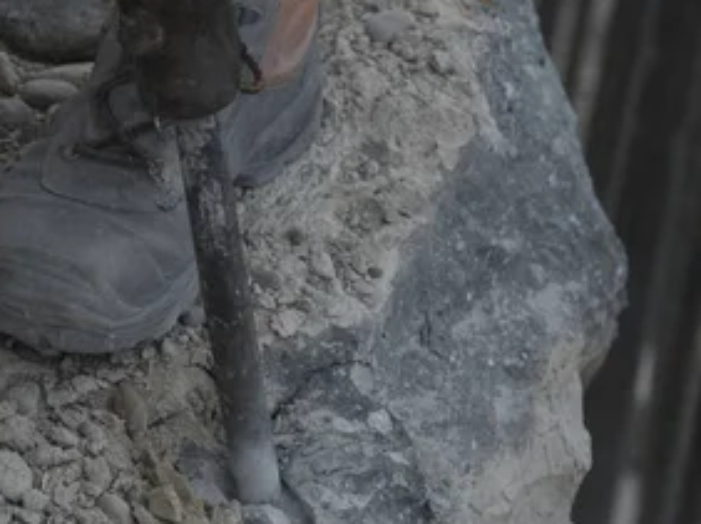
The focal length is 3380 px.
Find the depth of the work boot at (130,187). Report lengths in m. No need to be exact.
1.8

Give the depth of the vertical metal bar at (227,311) relative to the camera. Report lengths in m. No need to be exact.
1.7

how far between the work boot at (130,187) and the vertical metal bar at (227,311)
Report lengths in m. No need to be exact.
0.1

Nearer to camera: the spot at pixel (48,435), or the spot at pixel (513,234)?
spot at pixel (48,435)

